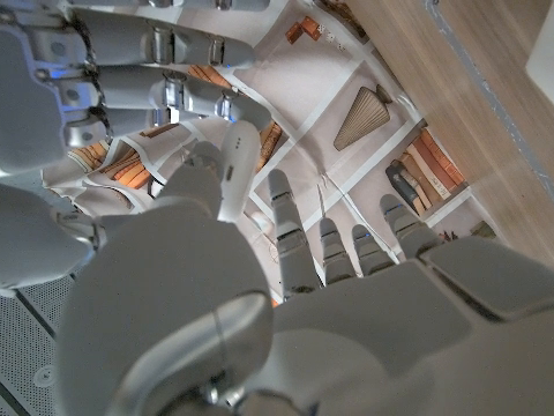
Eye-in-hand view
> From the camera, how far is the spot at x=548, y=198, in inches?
Approximately 9.1 inches.
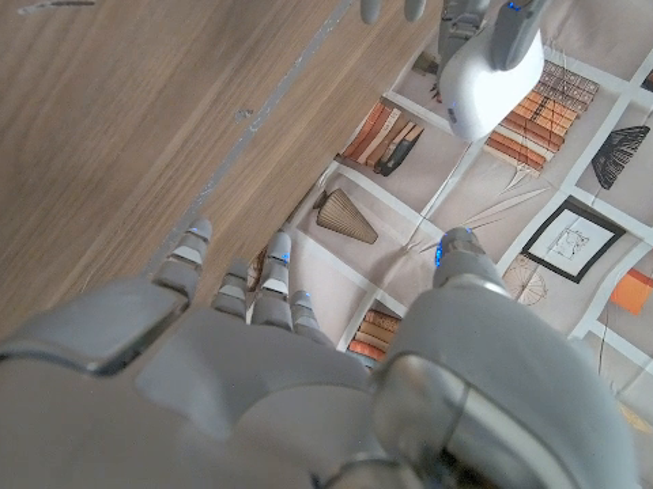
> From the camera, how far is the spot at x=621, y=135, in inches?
Approximately 21.4 inches.
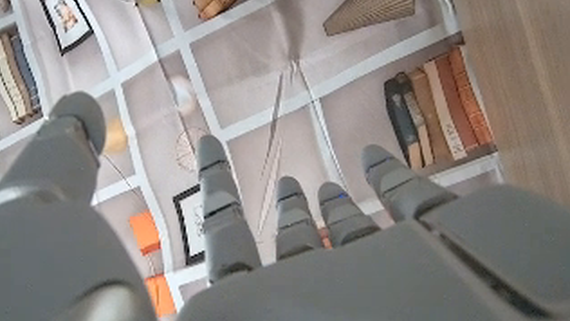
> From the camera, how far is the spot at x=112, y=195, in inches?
Approximately 25.1 inches.
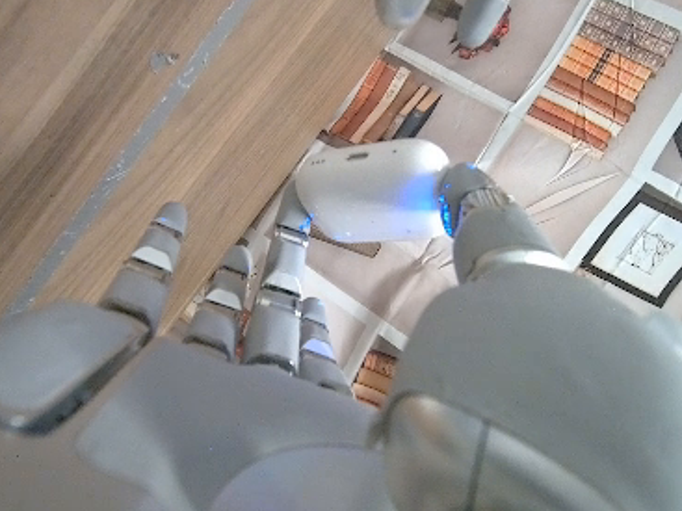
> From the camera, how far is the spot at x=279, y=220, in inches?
Approximately 6.5 inches.
